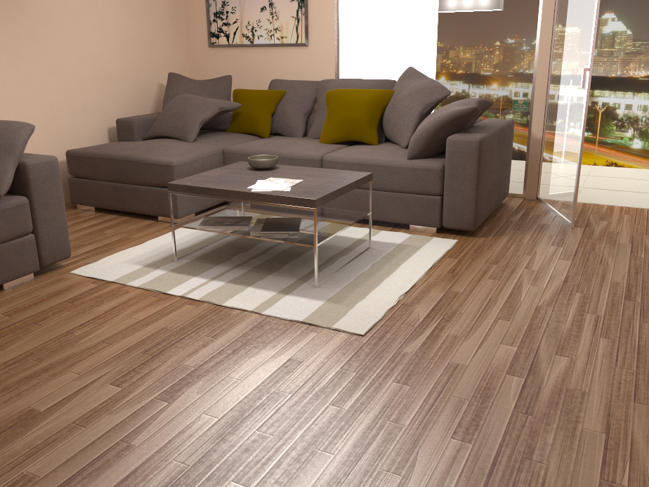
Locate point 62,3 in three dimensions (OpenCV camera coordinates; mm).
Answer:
(-2360, -2161, 5568)

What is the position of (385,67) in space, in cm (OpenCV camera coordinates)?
(60, -175, 619)

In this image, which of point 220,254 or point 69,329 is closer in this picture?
point 69,329

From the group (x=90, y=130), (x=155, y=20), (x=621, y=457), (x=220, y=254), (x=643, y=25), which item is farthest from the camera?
(x=643, y=25)

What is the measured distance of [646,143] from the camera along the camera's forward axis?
8982 millimetres

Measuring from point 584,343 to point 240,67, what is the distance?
198 inches

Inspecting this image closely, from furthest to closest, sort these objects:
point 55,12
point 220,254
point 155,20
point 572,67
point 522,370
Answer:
point 155,20
point 55,12
point 572,67
point 220,254
point 522,370

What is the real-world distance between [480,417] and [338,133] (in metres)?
3.50

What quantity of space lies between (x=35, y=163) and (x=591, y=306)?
3.43 meters

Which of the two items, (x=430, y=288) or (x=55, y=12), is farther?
(x=55, y=12)

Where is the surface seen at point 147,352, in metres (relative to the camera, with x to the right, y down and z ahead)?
(-0.87, 0.53, 3.03)

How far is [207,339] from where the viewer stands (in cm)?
316

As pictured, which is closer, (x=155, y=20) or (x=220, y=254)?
(x=220, y=254)

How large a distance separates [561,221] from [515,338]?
7.70 feet

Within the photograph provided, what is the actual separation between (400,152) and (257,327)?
2.31 m

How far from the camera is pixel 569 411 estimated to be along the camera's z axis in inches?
99.3

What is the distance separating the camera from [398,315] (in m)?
3.41

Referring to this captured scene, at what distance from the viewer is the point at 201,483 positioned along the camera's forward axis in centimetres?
212

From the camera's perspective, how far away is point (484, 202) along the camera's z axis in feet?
15.8

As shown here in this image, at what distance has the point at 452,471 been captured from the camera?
2.18m

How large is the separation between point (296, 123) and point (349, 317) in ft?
10.3

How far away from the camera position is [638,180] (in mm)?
6555

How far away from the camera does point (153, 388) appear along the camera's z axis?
8.88 feet
